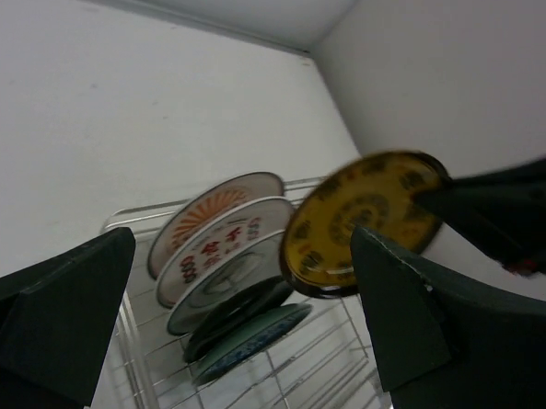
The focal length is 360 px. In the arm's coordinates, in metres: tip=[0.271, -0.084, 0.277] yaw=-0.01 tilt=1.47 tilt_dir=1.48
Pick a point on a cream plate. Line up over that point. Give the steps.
Cream plate: pixel (258, 218)
Going straight down, the gripper lands at: (64, 338)
Error right in the image ≈ 0.139 m
Error up in the image ≈ 0.122 m
Image right, in the arm's axes = (cos(yaw), sin(yaw)) = (cos(-0.01), sin(-0.01)) = (1.000, -0.010)
Image up, in the arm's axes = (-sin(yaw), cos(yaw)) = (0.010, 1.000)
Move = error right · image right + error up · image up = 0.139 · (1.000, -0.010) + 0.122 · (0.010, 1.000) = (0.140, 0.121) m
Goal = tip + move = (0.271, -0.084) + (0.140, 0.121) = (0.411, 0.037) m
Distance to move = √(0.140² + 0.121²) = 0.185 m
Lined up before the move (within 0.02 m)? 0.185 ≥ 0.02, so no
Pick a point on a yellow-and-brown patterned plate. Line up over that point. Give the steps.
Yellow-and-brown patterned plate: pixel (368, 194)
Going straight down, the gripper lands at: (64, 338)
Error right in the image ≈ 0.133 m
Error up in the image ≈ 0.080 m
Image right, in the arm's axes = (cos(yaw), sin(yaw)) = (cos(-0.01), sin(-0.01)) = (1.000, -0.010)
Image up, in the arm's axes = (-sin(yaw), cos(yaw)) = (0.010, 1.000)
Move = error right · image right + error up · image up = 0.133 · (1.000, -0.010) + 0.080 · (0.010, 1.000) = (0.134, 0.079) m
Goal = tip + move = (0.271, -0.084) + (0.134, 0.079) = (0.405, -0.005) m
Distance to move = √(0.134² + 0.079²) = 0.156 m
Lined up before the move (within 0.02 m)? 0.156 ≥ 0.02, so no
